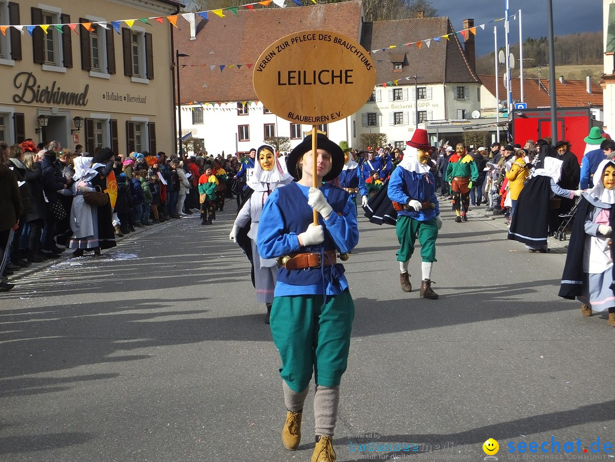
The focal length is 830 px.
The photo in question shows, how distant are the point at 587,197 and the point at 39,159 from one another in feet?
30.0

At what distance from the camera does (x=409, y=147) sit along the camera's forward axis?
32.8 ft

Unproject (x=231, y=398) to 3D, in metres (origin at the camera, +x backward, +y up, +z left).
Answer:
(-5.52, -1.11, 0.51)

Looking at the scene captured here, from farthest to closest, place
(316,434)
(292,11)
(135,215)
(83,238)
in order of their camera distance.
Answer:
1. (292,11)
2. (135,215)
3. (83,238)
4. (316,434)

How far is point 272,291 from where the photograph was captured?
322 inches

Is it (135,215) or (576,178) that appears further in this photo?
(135,215)

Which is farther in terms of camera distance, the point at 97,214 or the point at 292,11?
the point at 292,11

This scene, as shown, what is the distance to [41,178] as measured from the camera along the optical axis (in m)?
13.2

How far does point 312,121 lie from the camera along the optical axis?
16.0 ft

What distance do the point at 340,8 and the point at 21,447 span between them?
6645 centimetres

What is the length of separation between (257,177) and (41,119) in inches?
717

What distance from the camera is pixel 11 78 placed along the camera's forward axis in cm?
2380

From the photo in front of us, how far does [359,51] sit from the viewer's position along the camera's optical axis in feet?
16.2

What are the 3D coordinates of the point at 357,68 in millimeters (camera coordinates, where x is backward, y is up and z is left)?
(-4926, 961, -296)

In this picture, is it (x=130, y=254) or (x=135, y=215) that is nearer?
(x=130, y=254)

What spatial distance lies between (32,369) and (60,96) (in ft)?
69.0

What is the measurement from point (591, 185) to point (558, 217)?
92.9 inches

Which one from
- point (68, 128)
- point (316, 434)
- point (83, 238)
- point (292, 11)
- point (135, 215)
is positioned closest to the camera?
point (316, 434)

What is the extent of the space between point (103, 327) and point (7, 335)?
891 mm

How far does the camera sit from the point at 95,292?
34.0ft

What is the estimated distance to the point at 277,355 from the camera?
22.1 feet

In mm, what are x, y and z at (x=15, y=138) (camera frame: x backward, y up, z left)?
(-23891, 2647, 8415)

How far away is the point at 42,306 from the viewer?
939 cm
